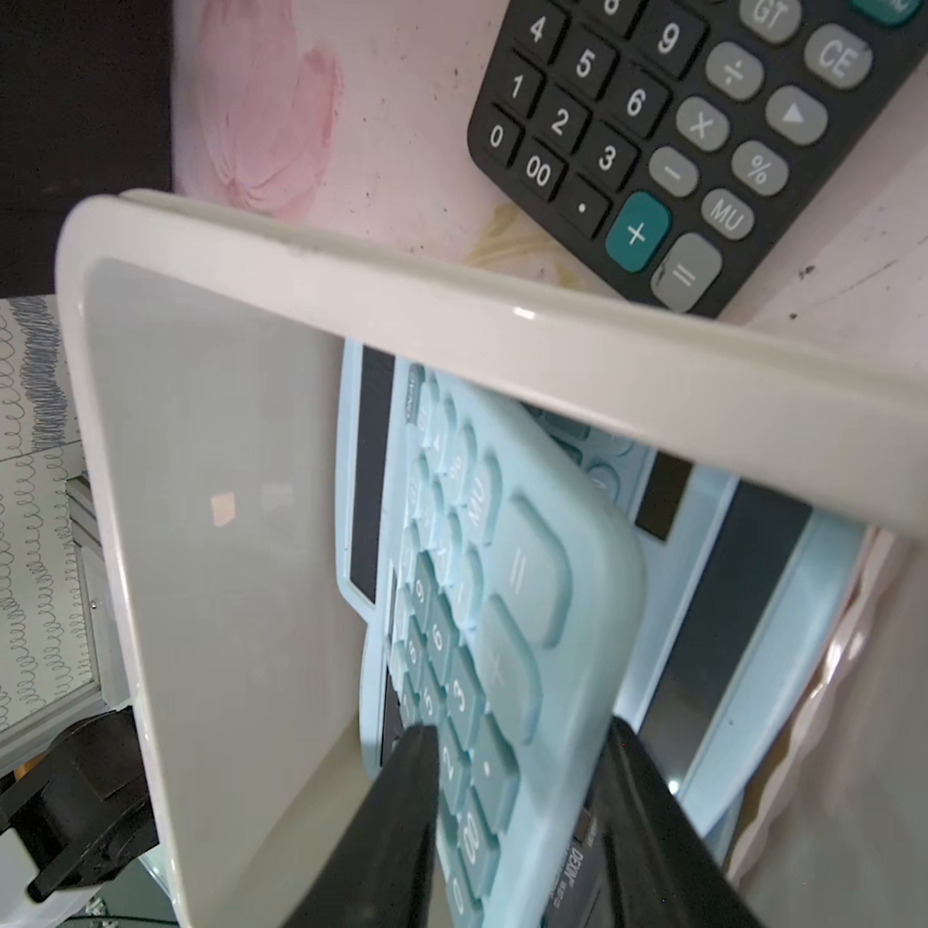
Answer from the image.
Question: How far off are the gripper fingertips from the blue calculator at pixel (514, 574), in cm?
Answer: ~3.0cm

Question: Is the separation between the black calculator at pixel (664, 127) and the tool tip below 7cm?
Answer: No

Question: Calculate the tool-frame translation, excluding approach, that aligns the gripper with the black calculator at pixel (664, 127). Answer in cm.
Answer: 4.7cm right and 10.1cm up

